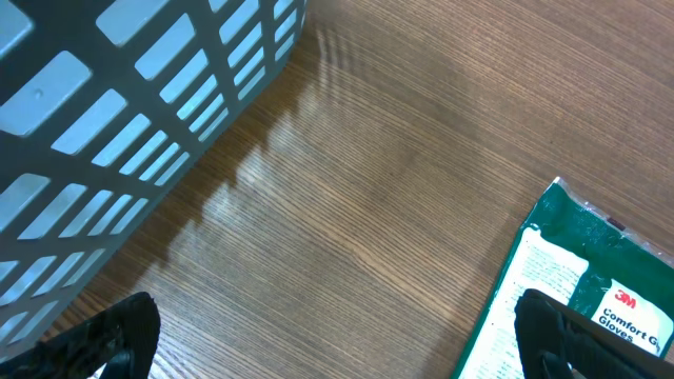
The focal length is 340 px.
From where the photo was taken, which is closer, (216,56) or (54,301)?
(216,56)

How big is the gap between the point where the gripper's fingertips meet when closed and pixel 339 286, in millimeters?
159

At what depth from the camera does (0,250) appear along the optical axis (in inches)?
4.95

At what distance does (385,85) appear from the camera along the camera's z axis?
0.934 feet

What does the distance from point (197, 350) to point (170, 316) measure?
0.030 m

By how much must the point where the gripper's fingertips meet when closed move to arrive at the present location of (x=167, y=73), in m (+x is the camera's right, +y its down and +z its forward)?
(-0.069, -0.082, 0.044)

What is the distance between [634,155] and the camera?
0.291 meters

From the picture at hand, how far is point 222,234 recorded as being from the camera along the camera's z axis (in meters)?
0.250

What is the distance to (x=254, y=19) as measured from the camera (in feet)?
0.556

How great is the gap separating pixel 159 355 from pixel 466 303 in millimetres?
222

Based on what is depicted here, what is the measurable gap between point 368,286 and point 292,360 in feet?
0.242

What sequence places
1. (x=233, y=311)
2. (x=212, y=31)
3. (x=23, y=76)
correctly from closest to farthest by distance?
1. (x=23, y=76)
2. (x=212, y=31)
3. (x=233, y=311)

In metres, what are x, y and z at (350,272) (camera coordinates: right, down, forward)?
(0.009, 0.061, 0.253)

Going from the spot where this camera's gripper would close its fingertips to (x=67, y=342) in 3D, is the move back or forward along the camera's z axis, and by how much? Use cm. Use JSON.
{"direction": "back", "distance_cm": 2.9}

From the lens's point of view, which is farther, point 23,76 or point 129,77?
point 129,77

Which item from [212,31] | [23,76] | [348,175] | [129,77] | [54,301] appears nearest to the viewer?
[23,76]

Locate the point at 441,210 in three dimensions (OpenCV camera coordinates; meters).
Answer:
(0.081, 0.016, 0.268)

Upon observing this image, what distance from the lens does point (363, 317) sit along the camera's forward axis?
0.812ft

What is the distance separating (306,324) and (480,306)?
0.428 feet

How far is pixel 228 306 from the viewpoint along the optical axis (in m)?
0.242

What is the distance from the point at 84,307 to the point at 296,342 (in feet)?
0.486

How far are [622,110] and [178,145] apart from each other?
0.362 m

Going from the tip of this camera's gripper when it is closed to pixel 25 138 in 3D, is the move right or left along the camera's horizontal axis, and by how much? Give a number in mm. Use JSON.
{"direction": "left", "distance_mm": 93}

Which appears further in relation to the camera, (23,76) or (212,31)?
(212,31)

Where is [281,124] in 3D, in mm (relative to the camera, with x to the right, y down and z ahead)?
(-45, -52, 270)

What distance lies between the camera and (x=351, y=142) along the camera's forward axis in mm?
272

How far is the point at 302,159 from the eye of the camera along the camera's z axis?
26.6 cm
